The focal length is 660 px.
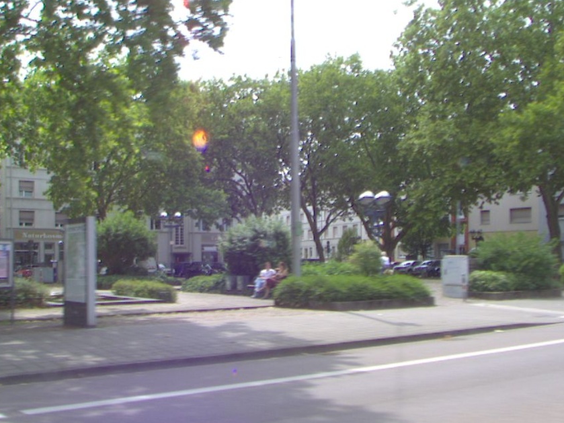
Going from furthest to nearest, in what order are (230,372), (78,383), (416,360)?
(416,360)
(230,372)
(78,383)

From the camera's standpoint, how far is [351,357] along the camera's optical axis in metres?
11.9

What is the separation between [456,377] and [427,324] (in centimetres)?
678

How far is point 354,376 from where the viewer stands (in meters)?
9.75

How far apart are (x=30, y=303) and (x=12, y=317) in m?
3.01

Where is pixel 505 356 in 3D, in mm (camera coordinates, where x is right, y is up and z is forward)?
(3953, -2500, 12118)

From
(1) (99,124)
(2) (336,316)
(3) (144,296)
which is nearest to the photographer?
(2) (336,316)

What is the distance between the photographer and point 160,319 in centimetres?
1664

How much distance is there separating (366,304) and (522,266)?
9.06m

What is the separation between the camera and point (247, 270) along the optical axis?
93.5 ft

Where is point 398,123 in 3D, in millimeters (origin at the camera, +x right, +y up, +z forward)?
(9342, 6788, 55713)

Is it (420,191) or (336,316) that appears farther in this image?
(420,191)

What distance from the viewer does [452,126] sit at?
45.5 metres

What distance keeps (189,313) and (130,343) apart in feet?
23.1

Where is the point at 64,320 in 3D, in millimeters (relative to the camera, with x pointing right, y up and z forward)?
(-5694, -2742, 16693)

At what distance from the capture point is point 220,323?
15912 millimetres

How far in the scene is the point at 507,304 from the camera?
23.4 m

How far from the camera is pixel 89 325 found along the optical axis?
550 inches

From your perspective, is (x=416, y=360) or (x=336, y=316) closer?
(x=416, y=360)

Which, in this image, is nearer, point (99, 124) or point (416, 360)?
point (416, 360)

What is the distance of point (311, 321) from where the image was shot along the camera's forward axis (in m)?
16.6

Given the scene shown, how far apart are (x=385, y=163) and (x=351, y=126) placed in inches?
276

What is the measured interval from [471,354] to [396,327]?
11.7 ft
